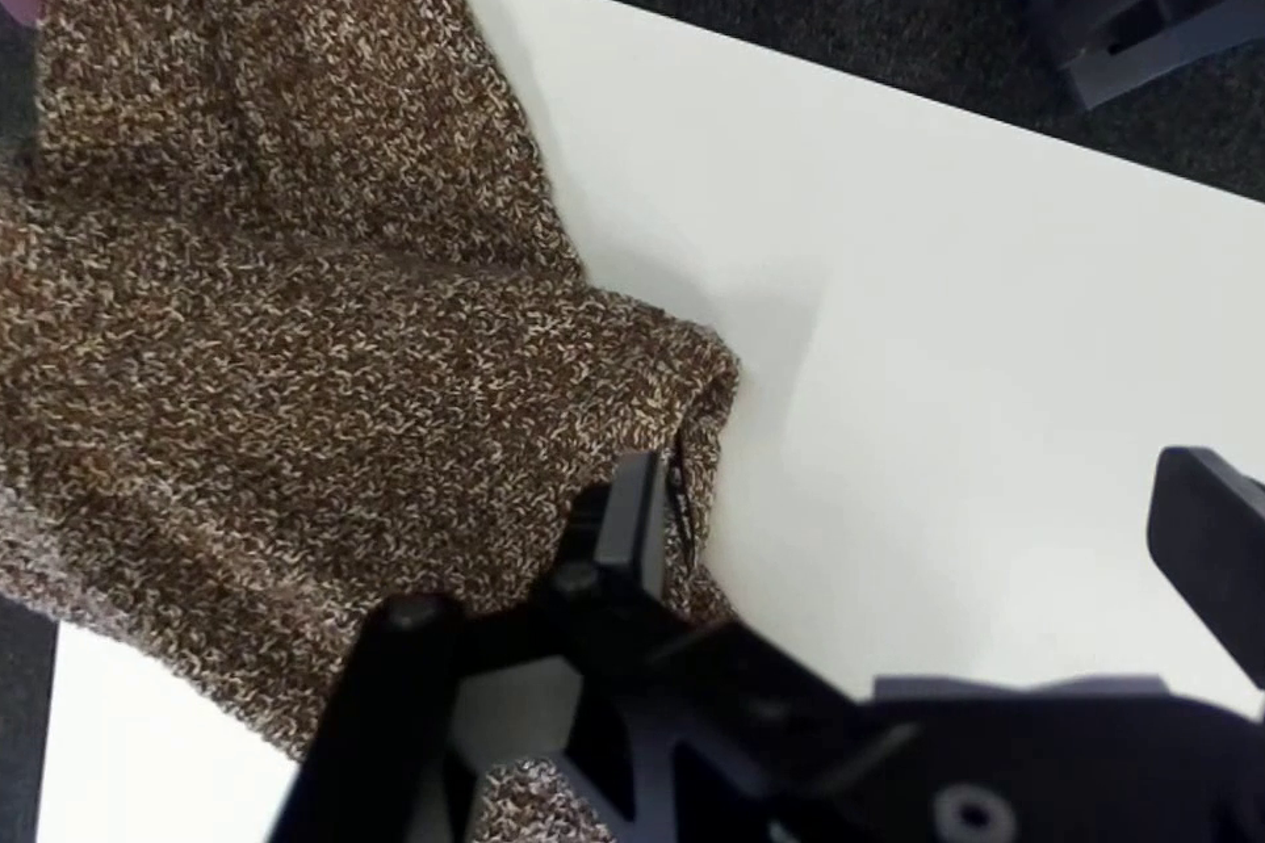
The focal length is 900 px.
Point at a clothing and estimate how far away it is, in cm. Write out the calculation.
Pixel: (280, 381)
Endpoints: (201, 688), (463, 4)
Size in pixels = sqrt((463 - 201)**2 + (688 - 4)**2) = 732 px
Physical size ~ 28.8 cm
Depth = focal length * physical size / size in pixels = 900 * 28.8 / 732 = 35.4 cm
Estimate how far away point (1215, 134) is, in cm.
101.5
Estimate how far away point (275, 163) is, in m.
0.39
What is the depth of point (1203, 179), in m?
1.02
